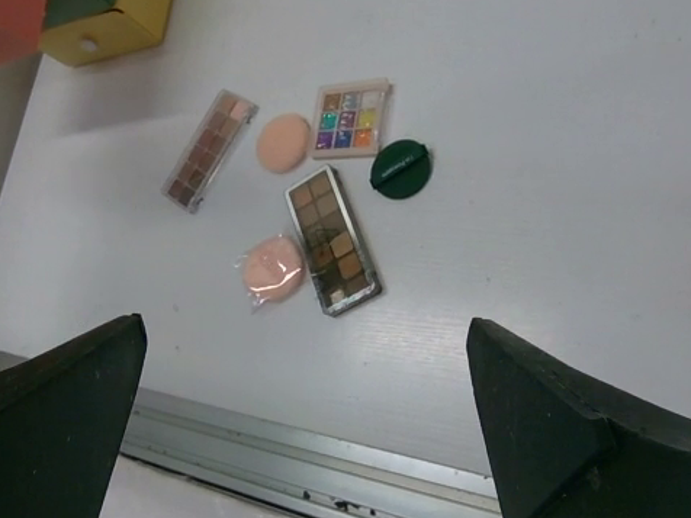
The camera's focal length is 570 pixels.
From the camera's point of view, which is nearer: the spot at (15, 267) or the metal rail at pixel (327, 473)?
The metal rail at pixel (327, 473).
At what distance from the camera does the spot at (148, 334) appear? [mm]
Approximately 573 mm.
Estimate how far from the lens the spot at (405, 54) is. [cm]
Approximately 50.9 cm.
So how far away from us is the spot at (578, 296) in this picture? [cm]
Approximately 39.0 cm.
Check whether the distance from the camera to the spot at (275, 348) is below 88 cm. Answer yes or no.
Yes.
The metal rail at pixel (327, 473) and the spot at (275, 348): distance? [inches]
Approximately 4.4 in.
